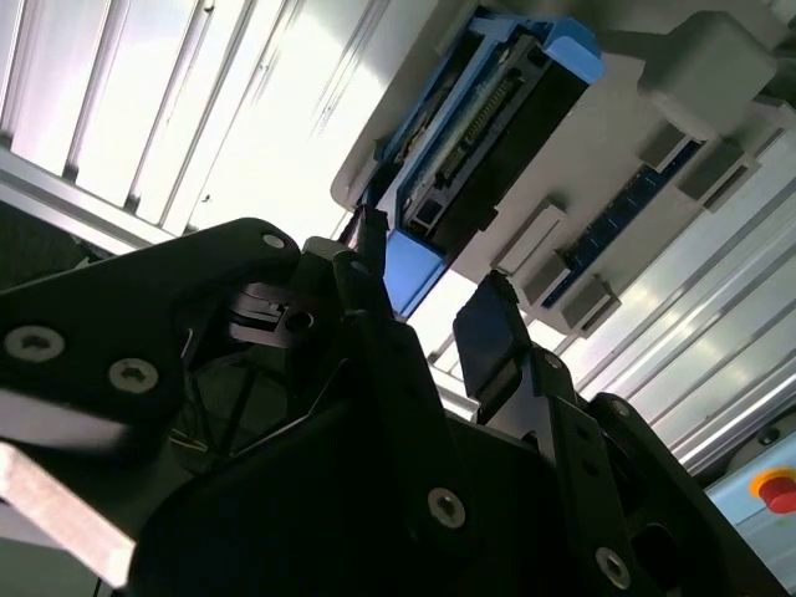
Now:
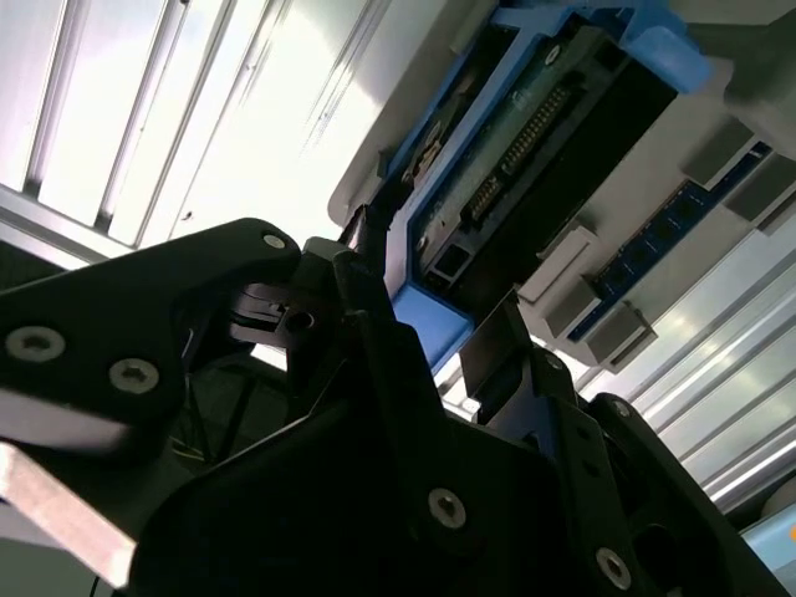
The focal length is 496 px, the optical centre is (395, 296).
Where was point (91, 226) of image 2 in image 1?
[121, 207]
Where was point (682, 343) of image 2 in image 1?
[647, 313]
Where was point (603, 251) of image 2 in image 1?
[573, 228]
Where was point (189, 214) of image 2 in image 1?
[208, 197]
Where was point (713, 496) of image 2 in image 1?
[684, 462]
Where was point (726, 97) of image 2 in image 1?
[638, 89]
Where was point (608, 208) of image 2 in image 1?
[576, 190]
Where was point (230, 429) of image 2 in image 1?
[232, 420]
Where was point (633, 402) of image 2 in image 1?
[606, 369]
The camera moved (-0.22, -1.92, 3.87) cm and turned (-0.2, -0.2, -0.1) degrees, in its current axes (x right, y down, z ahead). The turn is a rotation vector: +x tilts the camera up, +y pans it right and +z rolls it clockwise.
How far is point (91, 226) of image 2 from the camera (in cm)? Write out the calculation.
In image 1: (121, 207)
Lens distortion: small
Corrected for the turn = (121, 207) rotated by (0.2, 0.2, 0.1) degrees = (123, 205)
Shift in x = 123 - 91 = 32 px
Pixels from centre = 123 - 395 = -272 px
Depth = (focal length * move right - pixels from centre * move ahead) / shift = (496 * (-0.22) - (-272) * 3.87) / 32 = (-109.12 - (-1052.64)) / 32 = 943.52 / 32 = 29.5 cm
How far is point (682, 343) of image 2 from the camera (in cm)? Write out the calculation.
In image 1: (647, 313)
Lens distortion: small
Corrected for the turn = (647, 313) rotated by (0.2, 0.2, 0.1) degrees = (649, 312)
Shift in x = 649 - 682 = -33 px
Pixels from centre = 649 - 395 = 254 px
Depth = (focal length * move right - pixels from centre * move ahead) / shift = (496 * (-0.22) - 254 * 3.87) / (-33) = (-109.12 - 982.98) / (-33) = -1092.1 / (-33) = 33.1 cm
